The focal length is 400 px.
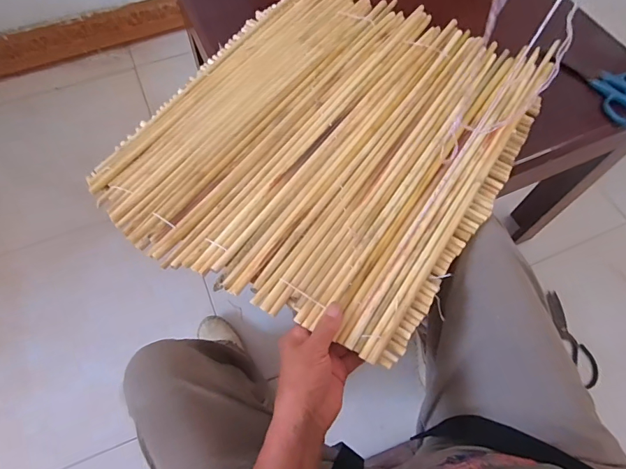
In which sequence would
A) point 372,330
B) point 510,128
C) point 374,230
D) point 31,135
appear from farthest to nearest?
point 31,135
point 510,128
point 374,230
point 372,330

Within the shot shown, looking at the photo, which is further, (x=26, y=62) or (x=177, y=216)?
(x=26, y=62)

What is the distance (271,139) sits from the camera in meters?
0.502

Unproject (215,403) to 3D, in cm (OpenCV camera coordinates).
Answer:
(-9.7, 16.8, 39.8)

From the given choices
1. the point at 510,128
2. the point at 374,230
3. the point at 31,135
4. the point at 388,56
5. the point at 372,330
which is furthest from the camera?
the point at 31,135

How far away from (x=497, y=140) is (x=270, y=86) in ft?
0.976

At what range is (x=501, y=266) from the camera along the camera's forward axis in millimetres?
444

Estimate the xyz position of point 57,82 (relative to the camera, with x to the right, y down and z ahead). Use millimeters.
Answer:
(-708, -424, 1088)

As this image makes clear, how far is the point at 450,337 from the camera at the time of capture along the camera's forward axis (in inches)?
17.83

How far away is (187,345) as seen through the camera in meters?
0.449

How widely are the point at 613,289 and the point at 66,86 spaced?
4.769 ft

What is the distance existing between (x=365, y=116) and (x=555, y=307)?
0.630 meters

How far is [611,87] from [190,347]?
645 millimetres

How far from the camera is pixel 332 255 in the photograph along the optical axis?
1.416 ft

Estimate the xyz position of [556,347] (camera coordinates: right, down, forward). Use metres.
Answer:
(0.252, 0.117, 0.425)

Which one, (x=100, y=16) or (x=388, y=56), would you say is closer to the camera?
(x=388, y=56)

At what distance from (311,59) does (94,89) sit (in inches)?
31.91

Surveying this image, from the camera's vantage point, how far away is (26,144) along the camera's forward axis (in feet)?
3.265

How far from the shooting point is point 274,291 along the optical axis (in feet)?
1.356

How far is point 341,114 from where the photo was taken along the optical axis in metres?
0.518

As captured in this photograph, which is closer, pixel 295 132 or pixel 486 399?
pixel 486 399

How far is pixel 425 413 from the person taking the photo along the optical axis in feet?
1.565

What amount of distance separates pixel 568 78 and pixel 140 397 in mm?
695
